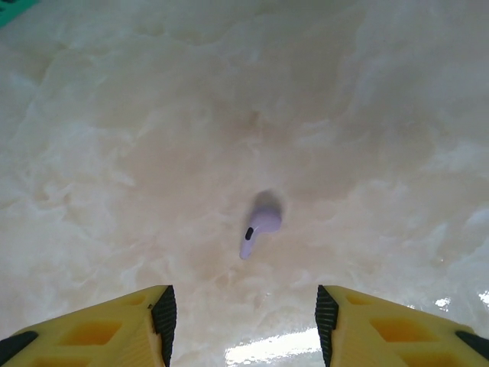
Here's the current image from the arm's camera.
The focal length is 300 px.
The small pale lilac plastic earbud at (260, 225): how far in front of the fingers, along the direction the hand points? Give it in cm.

That'd be 6.7 cm.

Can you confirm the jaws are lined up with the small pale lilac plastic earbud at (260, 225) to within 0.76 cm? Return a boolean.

false

